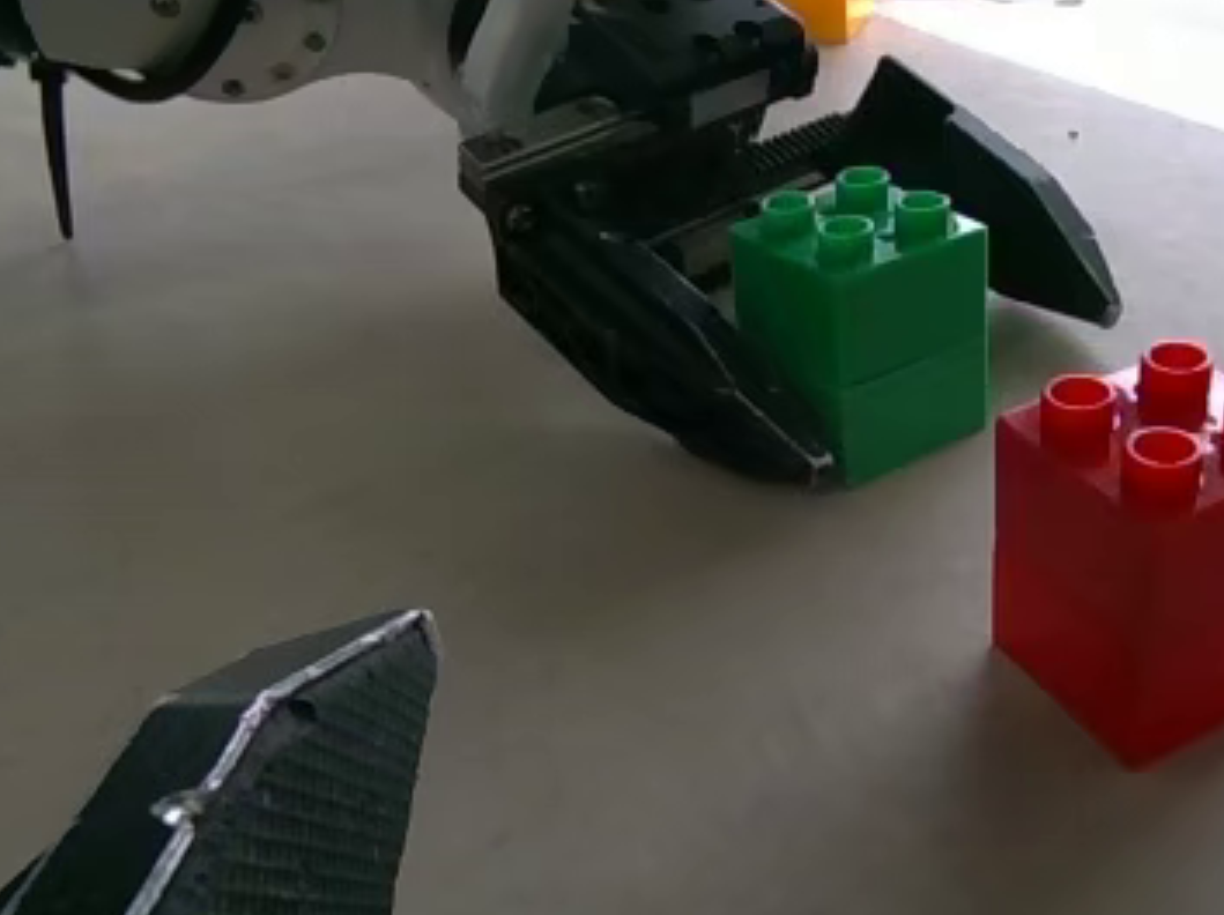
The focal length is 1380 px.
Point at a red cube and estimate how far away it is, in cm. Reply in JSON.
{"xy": [1166, 549], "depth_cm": 15.7}
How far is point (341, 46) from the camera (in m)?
0.311
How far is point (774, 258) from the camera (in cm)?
22.5
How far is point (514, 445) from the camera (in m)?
0.244
